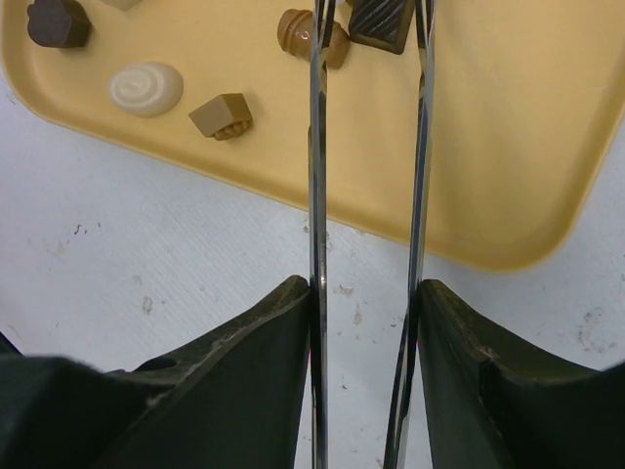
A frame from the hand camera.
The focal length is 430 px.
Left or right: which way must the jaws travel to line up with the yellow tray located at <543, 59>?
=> right
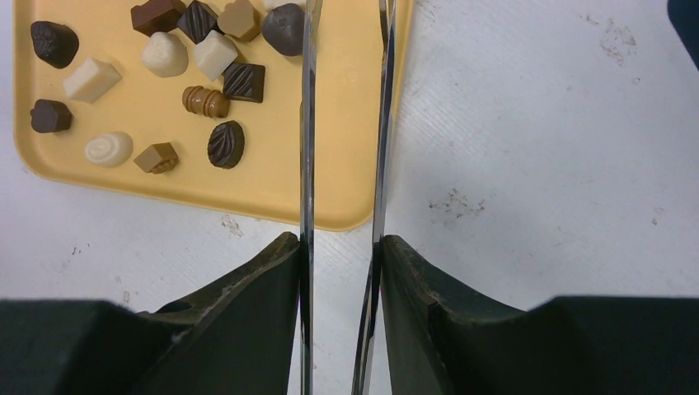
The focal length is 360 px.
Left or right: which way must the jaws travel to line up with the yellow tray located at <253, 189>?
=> left
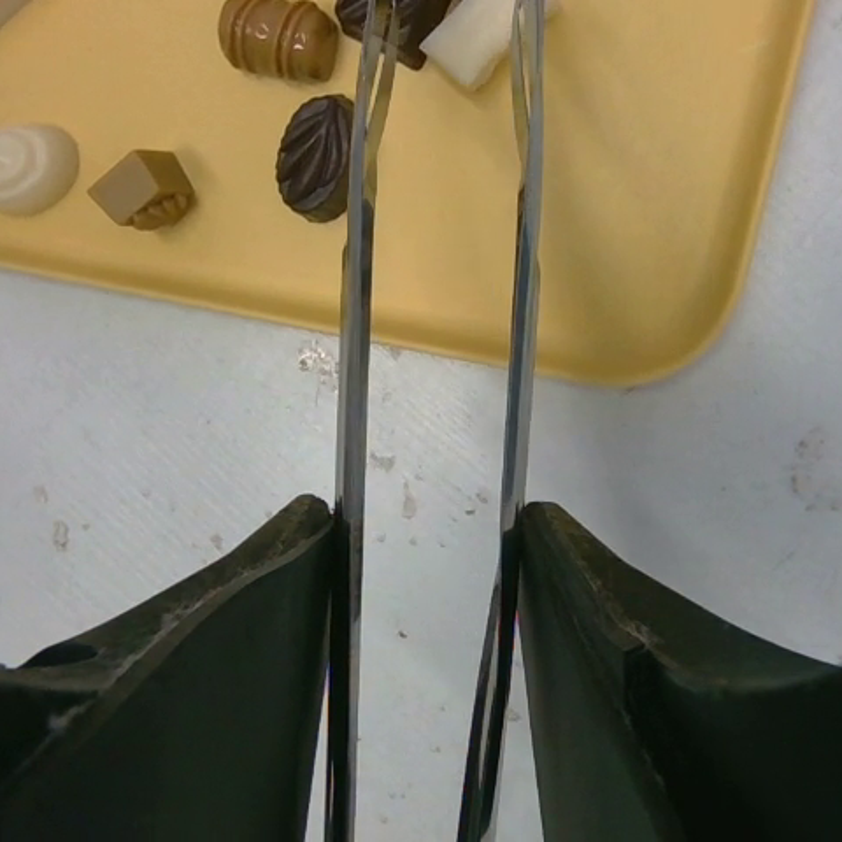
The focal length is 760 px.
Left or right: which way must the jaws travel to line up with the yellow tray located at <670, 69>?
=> right
